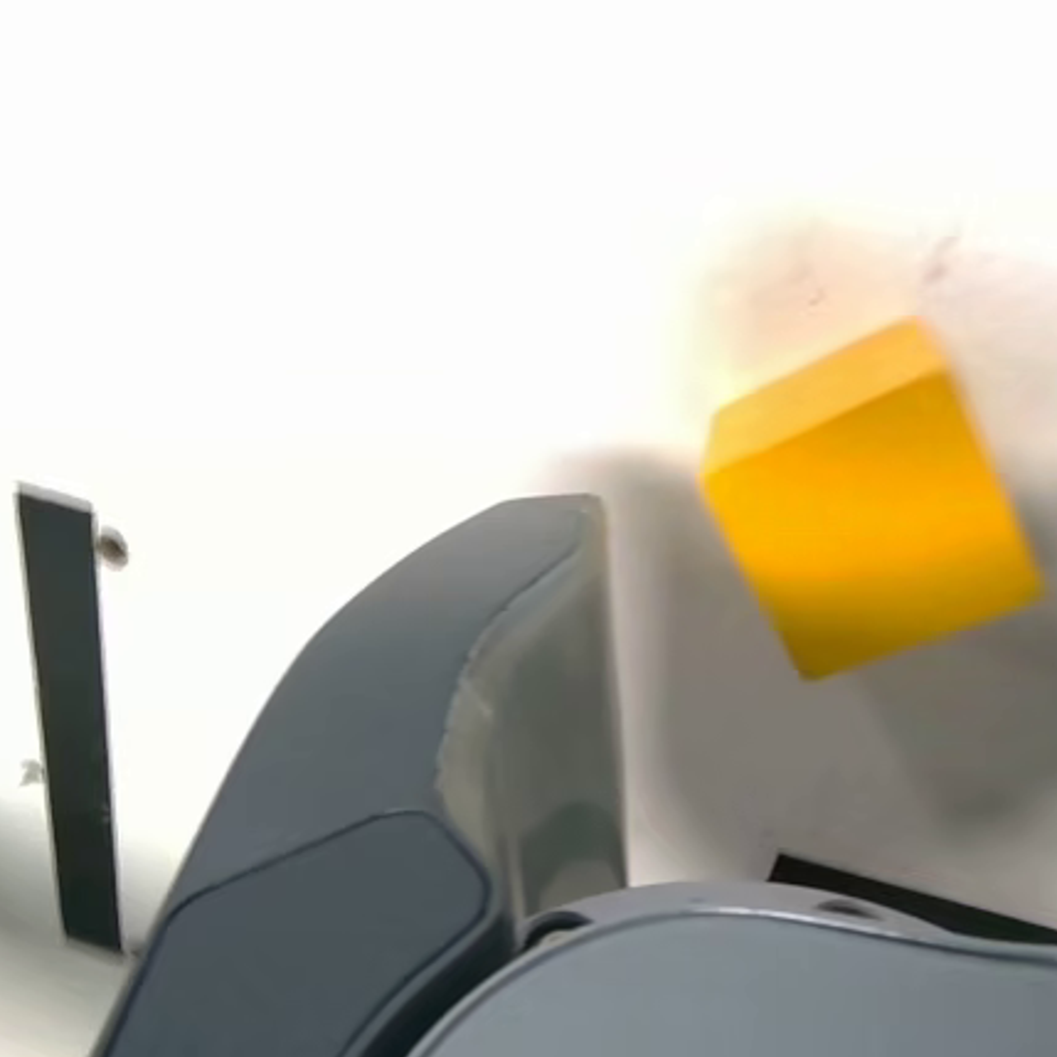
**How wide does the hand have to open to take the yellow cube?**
The physical width of the yellow cube comes out to 3.9 cm.

